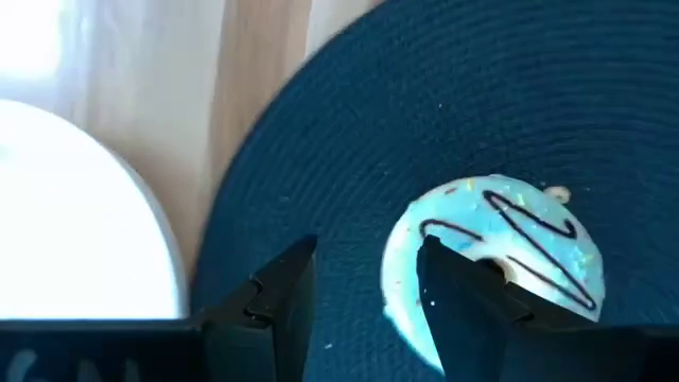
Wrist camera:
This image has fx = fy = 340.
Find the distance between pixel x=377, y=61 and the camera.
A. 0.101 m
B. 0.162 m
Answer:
B. 0.162 m
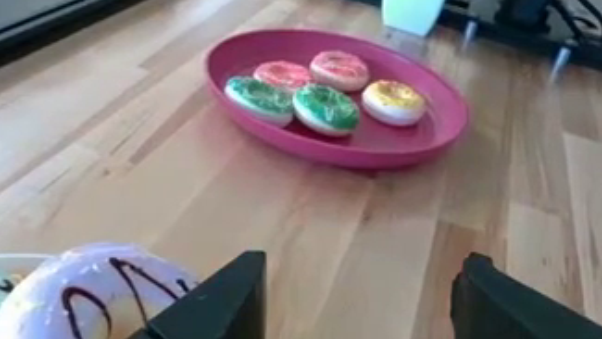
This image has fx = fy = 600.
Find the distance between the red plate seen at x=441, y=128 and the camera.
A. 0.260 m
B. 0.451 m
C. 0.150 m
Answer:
B. 0.451 m
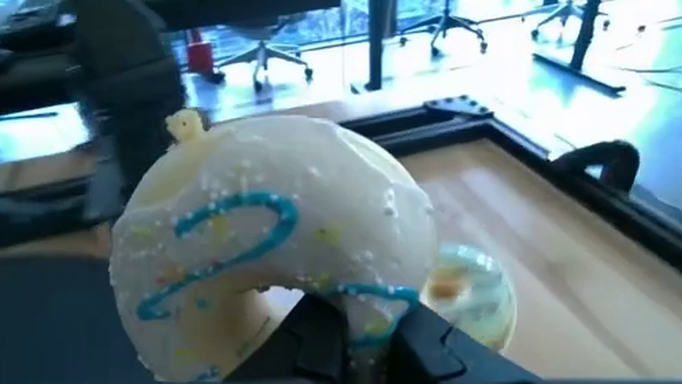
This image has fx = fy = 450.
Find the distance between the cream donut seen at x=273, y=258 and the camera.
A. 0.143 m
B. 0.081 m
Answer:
B. 0.081 m
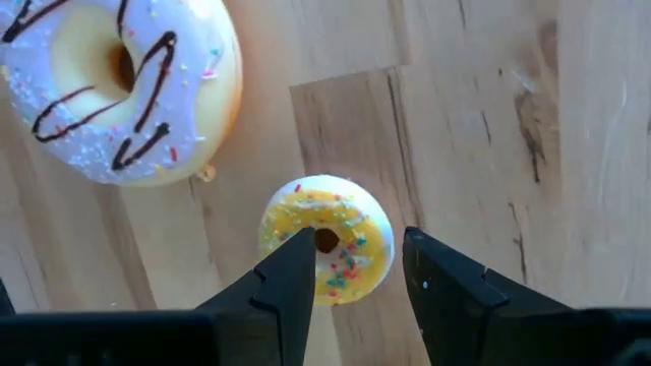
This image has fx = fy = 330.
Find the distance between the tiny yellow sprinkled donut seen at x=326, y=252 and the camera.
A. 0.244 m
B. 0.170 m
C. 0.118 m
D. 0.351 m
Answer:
C. 0.118 m
